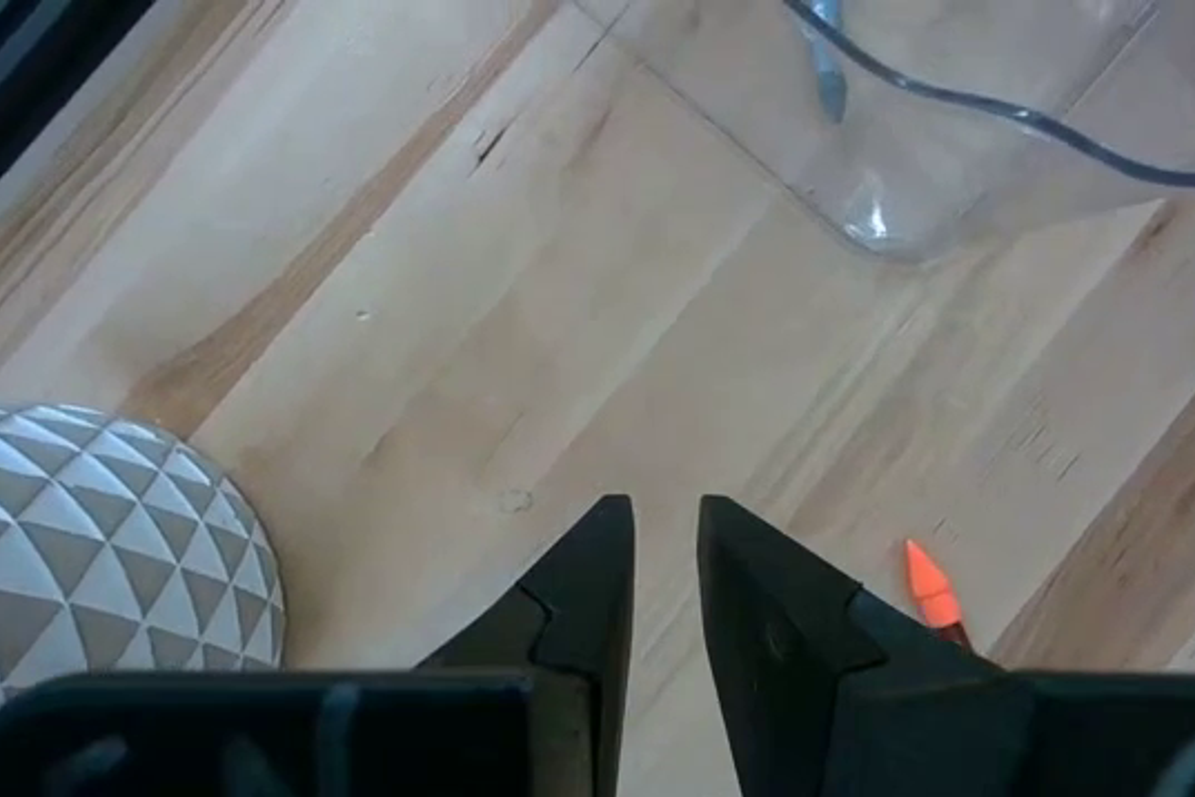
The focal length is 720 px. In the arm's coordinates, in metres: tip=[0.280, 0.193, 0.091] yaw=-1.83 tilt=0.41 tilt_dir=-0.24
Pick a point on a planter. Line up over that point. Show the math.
Planter: pixel (47, 535)
Where the gripper would land: (649, 495)
Gap right in the image: about -0.112 m
Gap up in the image: about -0.003 m
Image right, in the arm's axes = (cos(yaw), sin(yaw)) = (cos(-1.83), sin(-1.83)) = (-0.256, -0.967)
Image up, in the arm's axes = (-sin(yaw), cos(yaw)) = (0.967, -0.256)
Move = gap right * image right + gap up * image up = -0.112 * (-0.256, -0.967) + (-0.003) * (0.967, -0.256) = (0.026, 0.109) m
Target = tip + move = (0.280, 0.193) + (0.026, 0.109) = (0.306, 0.302) m
Length of the move = sqrt(0.026^2 + 0.109^2) = 0.112 m
Lined up before moving (within 0.02 m)? 0.112 >= 0.02, so no
